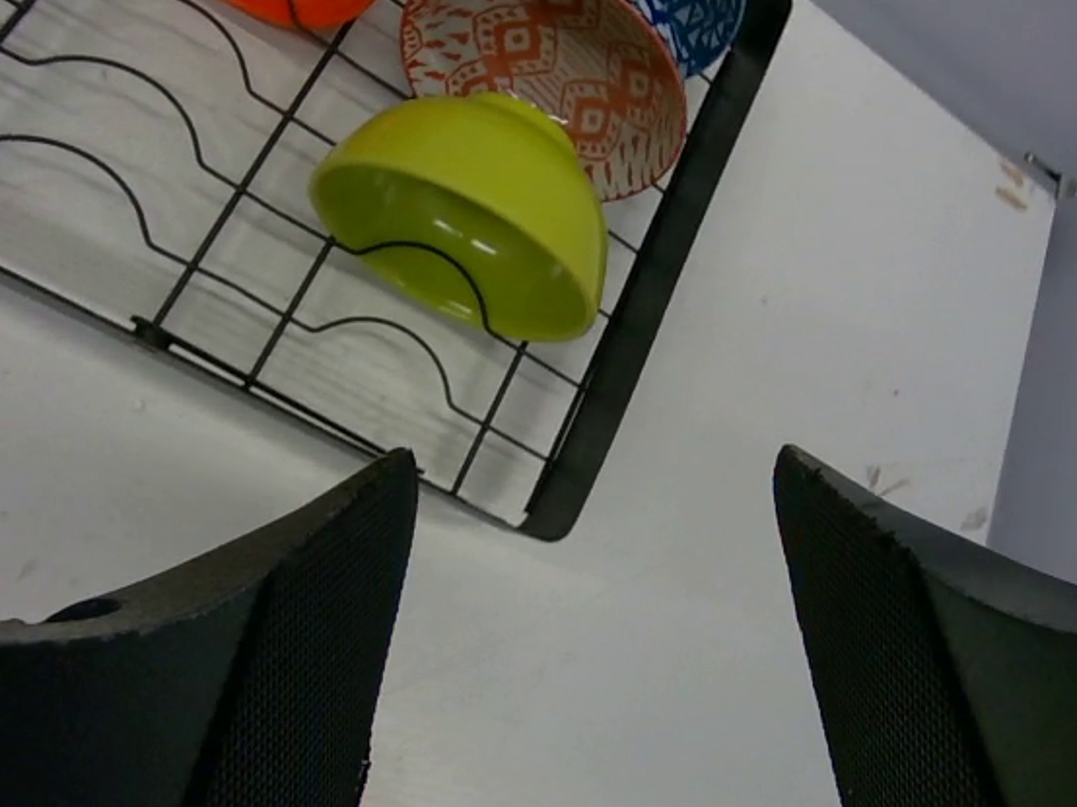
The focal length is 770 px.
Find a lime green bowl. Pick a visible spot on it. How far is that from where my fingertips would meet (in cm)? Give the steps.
Where the fingertips would meet: pixel (595, 444), depth ≈ 14.9 cm
Lime green bowl: pixel (520, 218), depth ≈ 23.2 cm
Ahead = object depth - fingertip depth = 23.2 - 14.9 = 8.3 cm
Right of the fingertips ≈ -2.4 cm
Down from the fingertips ≈ -5.8 cm
Distance = √(ahead² + right² + down²) = √(8.3² + (-2.4)² + (-5.8)²) = 10.4 cm
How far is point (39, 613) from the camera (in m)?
0.264
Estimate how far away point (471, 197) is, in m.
0.226
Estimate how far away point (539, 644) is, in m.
0.340
